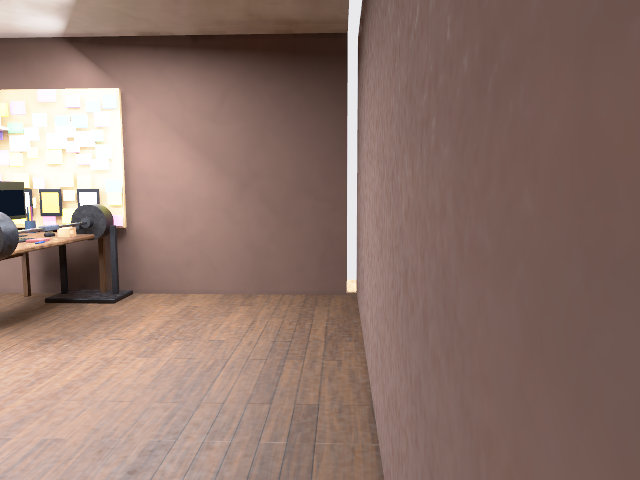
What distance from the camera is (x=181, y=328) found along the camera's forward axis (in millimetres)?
4501

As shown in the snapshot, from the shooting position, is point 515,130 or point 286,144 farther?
point 286,144

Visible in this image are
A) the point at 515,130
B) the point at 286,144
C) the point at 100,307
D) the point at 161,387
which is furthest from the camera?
the point at 286,144

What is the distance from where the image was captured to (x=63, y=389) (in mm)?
3143

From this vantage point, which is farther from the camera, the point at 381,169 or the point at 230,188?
the point at 230,188

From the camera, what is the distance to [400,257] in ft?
5.249

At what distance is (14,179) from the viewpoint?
227.66 inches

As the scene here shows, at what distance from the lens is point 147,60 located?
5698mm

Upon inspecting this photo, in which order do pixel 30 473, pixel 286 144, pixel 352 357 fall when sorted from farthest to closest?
pixel 286 144
pixel 352 357
pixel 30 473

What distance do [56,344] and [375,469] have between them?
3.009m

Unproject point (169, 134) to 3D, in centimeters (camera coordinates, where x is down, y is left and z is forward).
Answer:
(-122.9, 175.3, 577.6)

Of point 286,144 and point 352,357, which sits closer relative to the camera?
point 352,357

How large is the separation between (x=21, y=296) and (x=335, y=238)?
3762 millimetres

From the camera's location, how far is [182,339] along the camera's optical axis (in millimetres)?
4174

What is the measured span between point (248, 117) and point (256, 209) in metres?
1.062

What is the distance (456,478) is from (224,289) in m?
5.305

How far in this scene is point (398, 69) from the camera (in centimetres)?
166.9

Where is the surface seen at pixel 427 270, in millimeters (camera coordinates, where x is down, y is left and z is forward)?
(68, -239, 1101)

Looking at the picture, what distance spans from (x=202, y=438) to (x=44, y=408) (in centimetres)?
105.7

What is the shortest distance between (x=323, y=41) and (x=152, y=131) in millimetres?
2225

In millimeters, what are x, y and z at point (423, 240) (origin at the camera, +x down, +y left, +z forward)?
(1, -241, 1156)

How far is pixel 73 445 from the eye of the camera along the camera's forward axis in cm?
245.9

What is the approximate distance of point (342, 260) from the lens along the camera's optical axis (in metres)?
5.846
